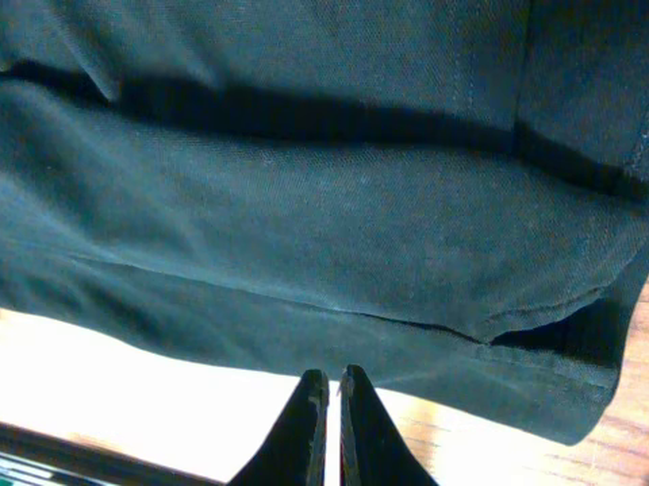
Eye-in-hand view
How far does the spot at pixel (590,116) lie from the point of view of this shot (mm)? 128 millimetres
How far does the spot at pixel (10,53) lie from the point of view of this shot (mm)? 168 millimetres
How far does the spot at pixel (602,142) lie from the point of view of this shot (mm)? 131 millimetres
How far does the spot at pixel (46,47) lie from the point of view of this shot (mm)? 164 millimetres
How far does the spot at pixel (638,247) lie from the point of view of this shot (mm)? 135 millimetres
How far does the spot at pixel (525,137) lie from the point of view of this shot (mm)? 137 millimetres
